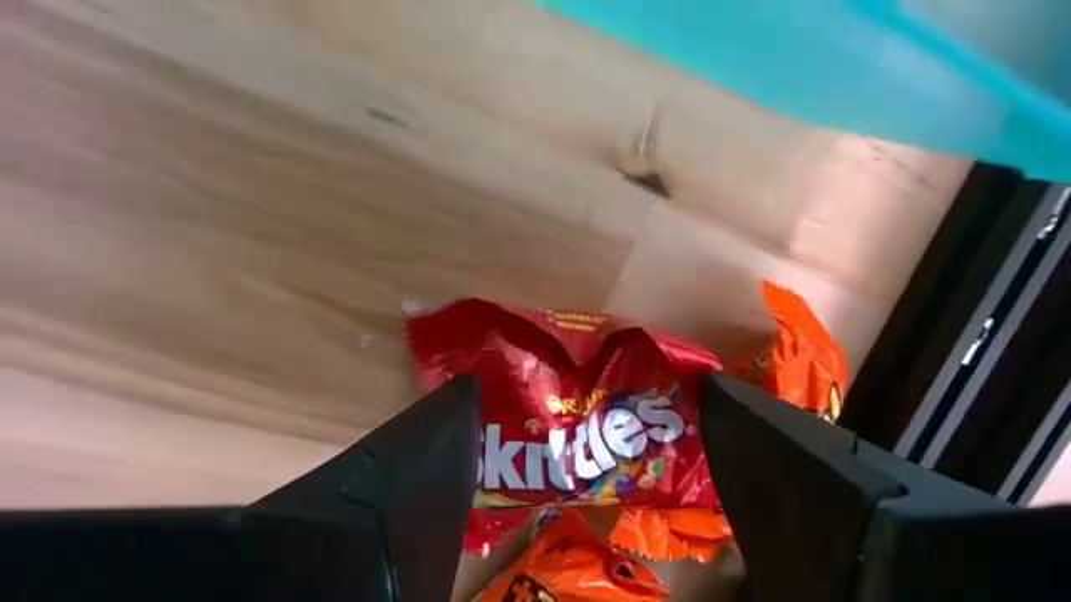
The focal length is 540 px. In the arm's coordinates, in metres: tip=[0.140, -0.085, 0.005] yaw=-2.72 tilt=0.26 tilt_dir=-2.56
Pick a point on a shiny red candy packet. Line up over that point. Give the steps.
Shiny red candy packet: at (589, 378)
Spot straight below the gripper: (593, 386)
Offset right in the image ≈ 0.000 m
Offset up in the image ≈ 0.001 m
Image right, in the arm's axes = (cos(yaw), sin(yaw)) = (cos(-2.72), sin(-2.72)) = (-0.912, -0.409)
Image up, in the arm's axes = (-sin(yaw), cos(yaw)) = (0.409, -0.912)
Move = offset right × image right + offset up × image up = 0.000 × (-0.912, -0.409) + 0.001 × (0.409, -0.912) = (0.000, -0.001) m
Goal = tip + move = (0.140, -0.085) + (0.000, -0.001) = (0.140, -0.086) m
Distance to move = √(0.000² + (-0.001)²) = 0.001 m
Lined up before the move (within 0.02 m)? 0.001 < 0.02, so yes
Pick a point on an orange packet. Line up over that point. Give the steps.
Orange packet: at (800, 368)
Spot straight below the gripper: (593, 386)
Offset right in the image ≈ 0.051 m
Offset up in the image ≈ -0.002 m
Image right, in the arm's axes = (cos(yaw), sin(yaw)) = (cos(-2.72), sin(-2.72)) = (-0.912, -0.409)
Image up, in the arm's axes = (-sin(yaw), cos(yaw)) = (0.409, -0.912)
Move = offset right × image right + offset up × image up = 0.051 × (-0.912, -0.409) + (-0.002) × (0.409, -0.912) = (-0.047, -0.019) m
Goal = tip + move = (0.140, -0.085) + (-0.047, -0.019) = (0.093, -0.104) m
Distance to move = √((-0.047)² + (-0.019)²) = 0.051 m
Lined up before the move (within 0.02 m)? 0.051 ≥ 0.02, so no
